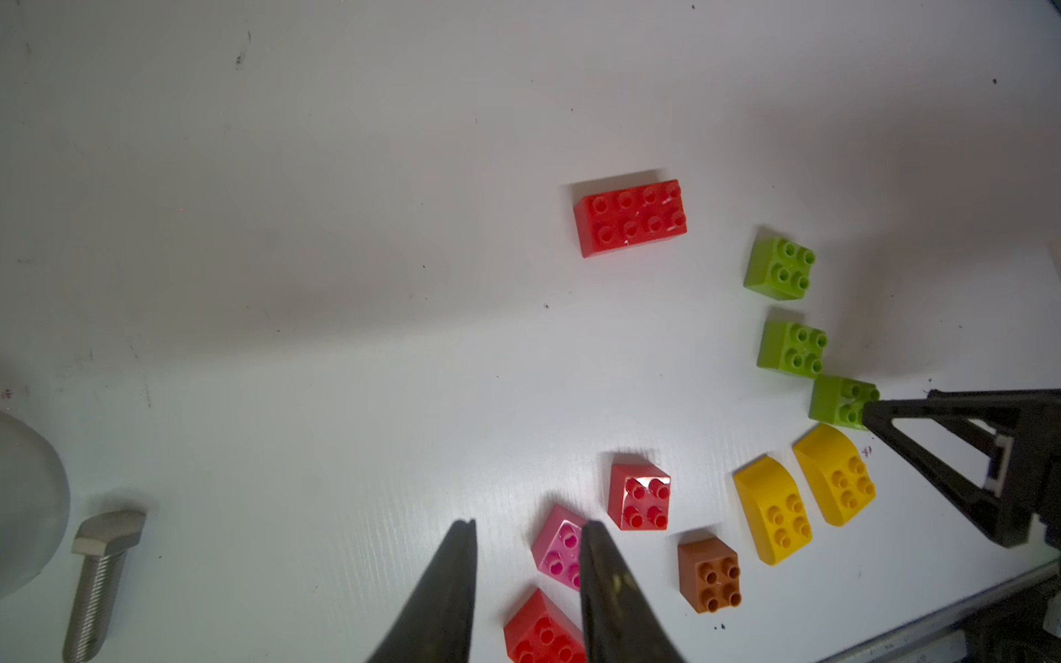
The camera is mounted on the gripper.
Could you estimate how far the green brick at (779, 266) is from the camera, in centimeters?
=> Approx. 24.2 cm.
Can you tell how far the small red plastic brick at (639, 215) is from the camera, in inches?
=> Approx. 8.9 in.
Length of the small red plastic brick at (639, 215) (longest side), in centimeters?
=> Approx. 6.7 cm.
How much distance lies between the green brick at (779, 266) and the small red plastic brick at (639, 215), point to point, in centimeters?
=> Approx. 10.1 cm.
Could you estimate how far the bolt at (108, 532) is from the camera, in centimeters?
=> Approx. 17.5 cm.
